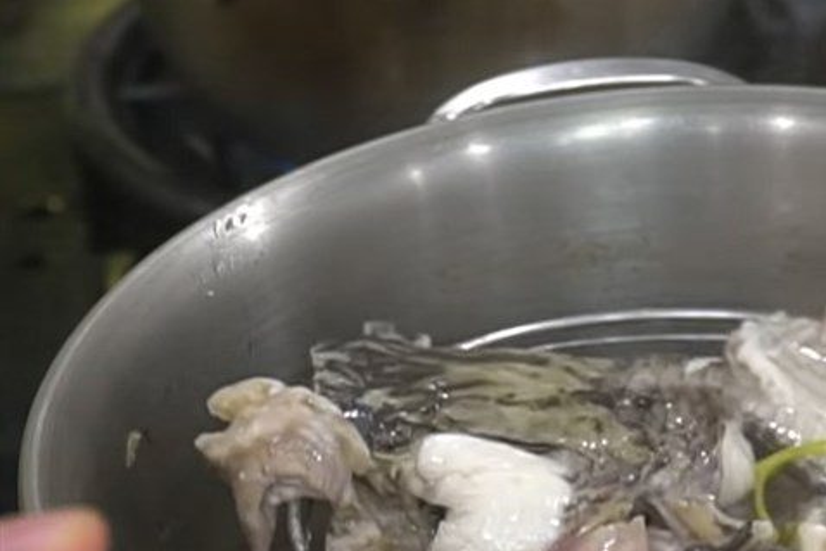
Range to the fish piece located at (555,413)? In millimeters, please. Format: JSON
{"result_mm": 876}
